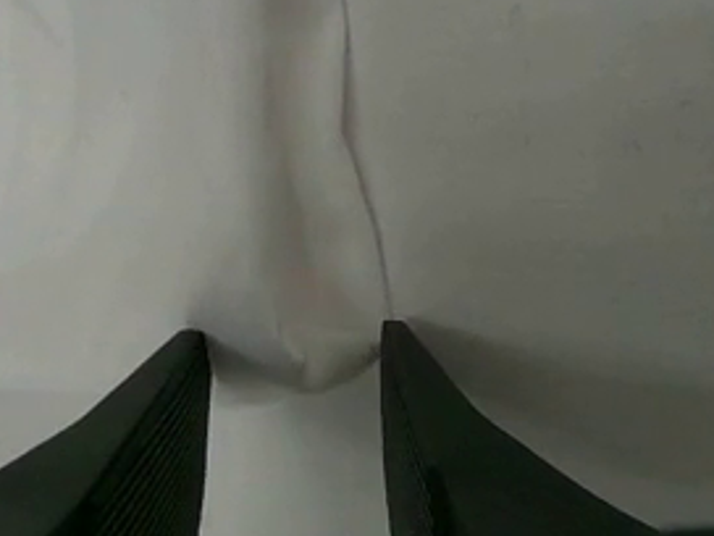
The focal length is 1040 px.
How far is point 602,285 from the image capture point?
0.427ft

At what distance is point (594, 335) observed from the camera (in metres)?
0.133

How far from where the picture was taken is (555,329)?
0.136 meters

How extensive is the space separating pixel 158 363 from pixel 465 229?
44mm

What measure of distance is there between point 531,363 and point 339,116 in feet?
0.144

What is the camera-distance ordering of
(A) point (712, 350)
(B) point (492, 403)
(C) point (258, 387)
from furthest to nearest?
(C) point (258, 387) > (B) point (492, 403) > (A) point (712, 350)

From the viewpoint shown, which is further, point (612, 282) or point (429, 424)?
point (612, 282)

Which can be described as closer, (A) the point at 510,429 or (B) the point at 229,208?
(A) the point at 510,429

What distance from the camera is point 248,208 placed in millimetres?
161

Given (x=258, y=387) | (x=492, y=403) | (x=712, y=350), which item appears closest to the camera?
(x=712, y=350)

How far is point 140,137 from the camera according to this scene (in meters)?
0.174

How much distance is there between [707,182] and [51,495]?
0.079 metres

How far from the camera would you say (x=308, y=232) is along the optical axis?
0.155m

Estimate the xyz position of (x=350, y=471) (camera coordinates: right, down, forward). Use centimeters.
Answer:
(-0.1, 3.2, 16.3)

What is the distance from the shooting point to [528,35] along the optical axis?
0.127 m

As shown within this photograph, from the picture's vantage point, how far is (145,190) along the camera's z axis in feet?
0.578

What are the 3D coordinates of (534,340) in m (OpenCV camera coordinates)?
(0.023, 0.009, 0.138)

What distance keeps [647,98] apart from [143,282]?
0.096 meters

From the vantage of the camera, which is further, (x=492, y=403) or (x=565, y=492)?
(x=492, y=403)

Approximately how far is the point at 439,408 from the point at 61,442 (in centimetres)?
3.9

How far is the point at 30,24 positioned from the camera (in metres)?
0.184

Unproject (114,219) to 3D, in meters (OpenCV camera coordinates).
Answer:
(-0.043, -0.009, 0.183)

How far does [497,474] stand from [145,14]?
0.348 feet
